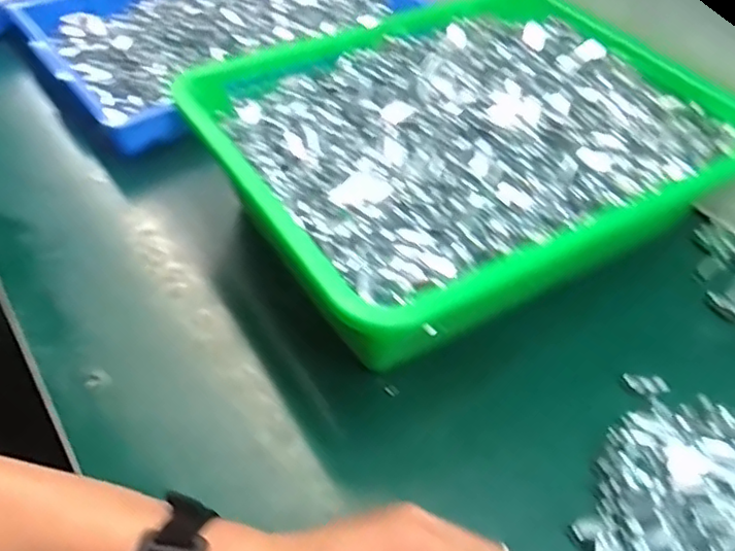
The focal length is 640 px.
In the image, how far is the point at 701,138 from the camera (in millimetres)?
525

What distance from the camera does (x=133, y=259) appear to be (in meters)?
0.517

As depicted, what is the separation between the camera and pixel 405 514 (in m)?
0.324

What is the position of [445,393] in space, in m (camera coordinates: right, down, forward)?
(0.056, 0.086, 0.459)

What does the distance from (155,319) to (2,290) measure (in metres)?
0.126

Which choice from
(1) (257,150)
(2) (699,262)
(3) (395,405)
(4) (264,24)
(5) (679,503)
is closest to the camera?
(5) (679,503)

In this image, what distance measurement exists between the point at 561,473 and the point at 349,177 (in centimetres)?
25.4

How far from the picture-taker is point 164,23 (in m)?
0.737

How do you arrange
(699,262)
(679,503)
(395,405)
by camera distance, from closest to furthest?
(679,503)
(395,405)
(699,262)

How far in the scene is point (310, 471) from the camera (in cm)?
40.7

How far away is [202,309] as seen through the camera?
0.491 metres

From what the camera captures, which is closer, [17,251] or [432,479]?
[432,479]

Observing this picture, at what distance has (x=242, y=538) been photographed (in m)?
0.320

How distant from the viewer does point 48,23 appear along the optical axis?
28.60 inches

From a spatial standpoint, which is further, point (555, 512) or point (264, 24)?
point (264, 24)

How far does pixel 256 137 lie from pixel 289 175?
0.161 feet

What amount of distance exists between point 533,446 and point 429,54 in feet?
1.107

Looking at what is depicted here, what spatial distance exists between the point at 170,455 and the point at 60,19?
0.572m

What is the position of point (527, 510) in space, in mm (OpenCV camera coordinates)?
(101, 149, 401)

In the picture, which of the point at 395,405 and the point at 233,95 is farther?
the point at 233,95

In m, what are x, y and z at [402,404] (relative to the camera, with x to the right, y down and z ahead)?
(0.025, 0.092, 0.450)

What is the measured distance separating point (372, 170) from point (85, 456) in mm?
284

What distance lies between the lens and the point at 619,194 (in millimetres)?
465
